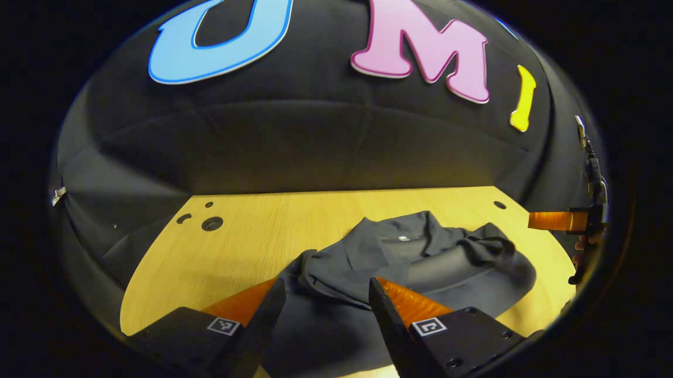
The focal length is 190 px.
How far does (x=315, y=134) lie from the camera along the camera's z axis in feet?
1.18

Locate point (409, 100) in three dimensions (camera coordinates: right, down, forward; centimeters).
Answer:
(14.9, -20.5, 32.0)

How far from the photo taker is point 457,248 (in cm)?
26.7

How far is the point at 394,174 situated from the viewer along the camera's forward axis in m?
0.47

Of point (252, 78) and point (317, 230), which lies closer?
point (252, 78)

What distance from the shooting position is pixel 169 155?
1.018ft

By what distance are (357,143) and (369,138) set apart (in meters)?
0.03

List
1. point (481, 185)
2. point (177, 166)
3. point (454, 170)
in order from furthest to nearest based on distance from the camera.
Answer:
point (481, 185) > point (454, 170) > point (177, 166)

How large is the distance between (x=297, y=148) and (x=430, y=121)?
11.91 inches

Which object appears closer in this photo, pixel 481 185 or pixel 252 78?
pixel 252 78

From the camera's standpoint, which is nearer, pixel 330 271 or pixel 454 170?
pixel 330 271

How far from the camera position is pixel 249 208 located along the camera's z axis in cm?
41.2

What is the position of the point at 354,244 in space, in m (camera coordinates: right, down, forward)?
(0.033, 0.111, 0.314)

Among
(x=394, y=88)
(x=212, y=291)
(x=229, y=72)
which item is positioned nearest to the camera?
(x=212, y=291)

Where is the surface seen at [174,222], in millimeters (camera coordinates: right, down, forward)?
(-409, 90, 334)

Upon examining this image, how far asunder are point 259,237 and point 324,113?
299 mm

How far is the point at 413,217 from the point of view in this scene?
1.285 ft

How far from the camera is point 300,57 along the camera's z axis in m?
0.24

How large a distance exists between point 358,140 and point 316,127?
0.09 m

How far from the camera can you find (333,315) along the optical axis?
18.1cm

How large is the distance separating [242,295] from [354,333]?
14.8 cm

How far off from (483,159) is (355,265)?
523mm

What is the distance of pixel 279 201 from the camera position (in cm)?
44.3
